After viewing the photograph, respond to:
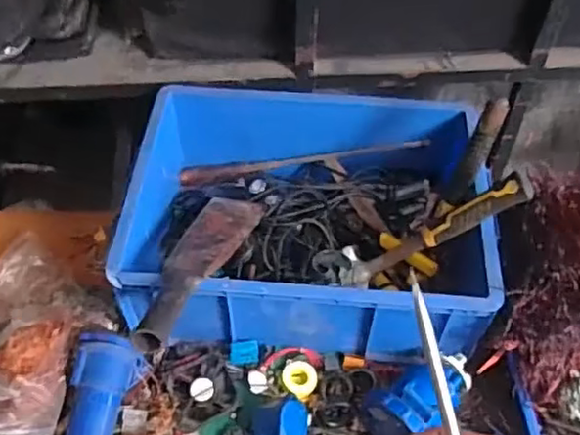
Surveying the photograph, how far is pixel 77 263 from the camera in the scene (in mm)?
1012

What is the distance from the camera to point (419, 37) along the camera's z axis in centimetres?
101.8

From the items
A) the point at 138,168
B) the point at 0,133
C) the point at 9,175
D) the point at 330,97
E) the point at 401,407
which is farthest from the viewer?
the point at 0,133

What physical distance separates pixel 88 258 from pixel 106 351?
0.802 ft

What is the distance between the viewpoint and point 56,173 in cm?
155.6

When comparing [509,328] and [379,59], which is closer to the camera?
[509,328]

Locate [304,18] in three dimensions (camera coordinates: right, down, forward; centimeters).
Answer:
(2.2, -28.9, 94.0)

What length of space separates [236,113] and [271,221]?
0.188 meters

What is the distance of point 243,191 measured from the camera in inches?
41.41

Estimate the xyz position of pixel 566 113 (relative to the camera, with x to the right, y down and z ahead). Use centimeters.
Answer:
(64.3, -24.1, 148.8)

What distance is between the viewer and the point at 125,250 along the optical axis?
2.625 feet

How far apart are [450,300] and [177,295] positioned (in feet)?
1.099

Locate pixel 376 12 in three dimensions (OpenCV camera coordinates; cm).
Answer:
(12.9, -30.8, 97.0)

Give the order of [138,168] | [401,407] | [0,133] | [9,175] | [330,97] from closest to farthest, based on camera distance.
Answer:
[401,407], [138,168], [330,97], [9,175], [0,133]

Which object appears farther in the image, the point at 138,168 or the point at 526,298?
the point at 138,168

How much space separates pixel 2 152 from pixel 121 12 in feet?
3.029

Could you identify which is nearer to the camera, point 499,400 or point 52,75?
point 499,400

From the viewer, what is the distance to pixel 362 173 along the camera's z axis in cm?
104.2

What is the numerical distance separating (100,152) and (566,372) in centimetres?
115.9

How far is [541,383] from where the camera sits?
0.791 metres

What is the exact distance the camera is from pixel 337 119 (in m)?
1.022

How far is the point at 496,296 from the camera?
2.537 ft

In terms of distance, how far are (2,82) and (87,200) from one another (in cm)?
53.5
